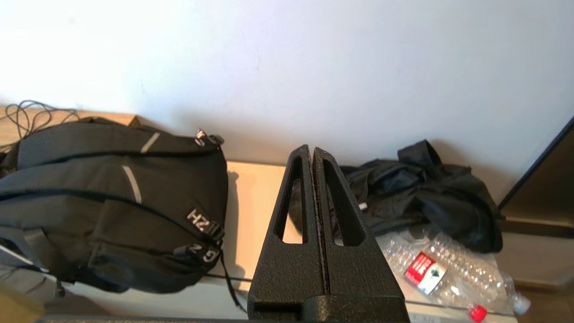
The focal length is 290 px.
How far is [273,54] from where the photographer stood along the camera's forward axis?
1.977 feet

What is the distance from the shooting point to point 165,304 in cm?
74.5

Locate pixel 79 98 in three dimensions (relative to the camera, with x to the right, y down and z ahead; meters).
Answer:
(-0.560, -0.186, 0.775)

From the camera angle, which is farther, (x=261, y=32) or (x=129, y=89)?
(x=129, y=89)

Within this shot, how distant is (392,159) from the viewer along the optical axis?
30.34 inches

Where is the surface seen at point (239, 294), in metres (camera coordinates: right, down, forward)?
(-0.105, 0.284, 0.644)

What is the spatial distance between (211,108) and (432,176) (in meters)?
0.557

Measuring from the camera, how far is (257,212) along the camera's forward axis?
2.450 ft

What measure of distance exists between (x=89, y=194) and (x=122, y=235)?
90mm

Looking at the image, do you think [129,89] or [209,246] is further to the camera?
[129,89]

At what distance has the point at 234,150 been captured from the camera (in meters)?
0.841

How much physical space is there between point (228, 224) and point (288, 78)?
378 mm

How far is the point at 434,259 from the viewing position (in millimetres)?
640

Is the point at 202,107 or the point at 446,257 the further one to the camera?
the point at 202,107

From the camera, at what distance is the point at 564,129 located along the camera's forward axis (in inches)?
24.88

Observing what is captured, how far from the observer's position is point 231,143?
821 mm

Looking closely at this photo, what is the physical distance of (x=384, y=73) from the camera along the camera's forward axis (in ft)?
1.961

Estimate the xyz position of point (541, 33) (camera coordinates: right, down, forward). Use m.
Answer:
(0.442, -0.231, 0.499)

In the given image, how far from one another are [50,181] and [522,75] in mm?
883

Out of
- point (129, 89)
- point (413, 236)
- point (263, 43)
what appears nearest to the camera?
point (263, 43)

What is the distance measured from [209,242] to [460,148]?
625 millimetres

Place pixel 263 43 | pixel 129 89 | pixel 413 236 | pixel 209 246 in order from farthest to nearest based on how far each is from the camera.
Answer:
pixel 129 89, pixel 413 236, pixel 263 43, pixel 209 246

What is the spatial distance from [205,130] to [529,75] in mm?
738
